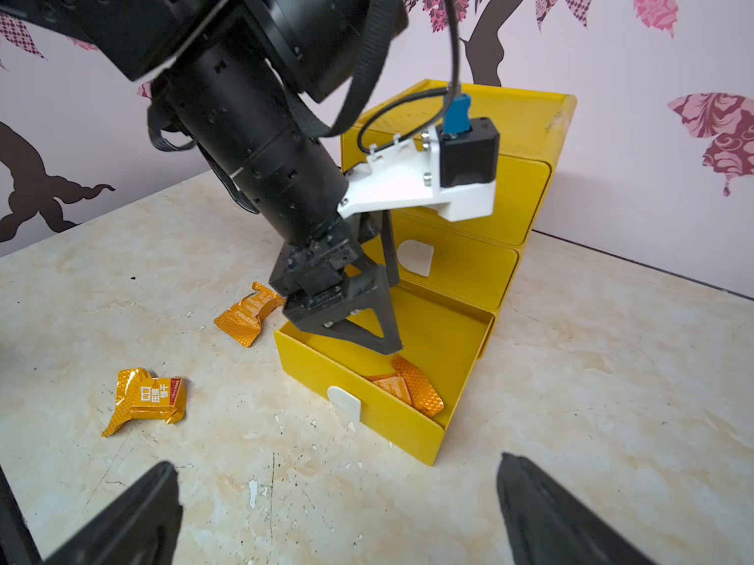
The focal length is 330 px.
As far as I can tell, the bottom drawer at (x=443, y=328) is 43.1 cm from the camera.
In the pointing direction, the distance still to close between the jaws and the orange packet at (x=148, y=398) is 19.6 cm.
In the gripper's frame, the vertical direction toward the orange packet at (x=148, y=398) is down.
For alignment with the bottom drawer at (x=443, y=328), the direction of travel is right.
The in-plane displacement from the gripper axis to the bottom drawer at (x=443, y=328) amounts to 12.9 cm to the right and 14.8 cm down.
